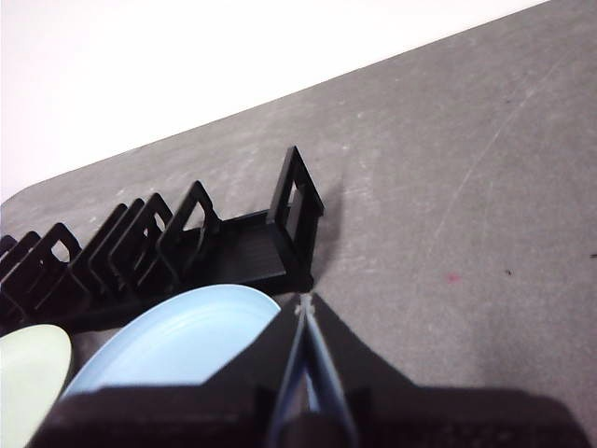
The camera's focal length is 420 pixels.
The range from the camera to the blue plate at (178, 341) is 0.33 meters.
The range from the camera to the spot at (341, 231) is 0.40 meters.
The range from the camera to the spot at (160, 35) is 0.75 meters.
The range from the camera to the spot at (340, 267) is 0.36 meters.
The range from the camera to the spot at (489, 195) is 0.36 meters.
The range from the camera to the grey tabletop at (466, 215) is 0.35 meters.
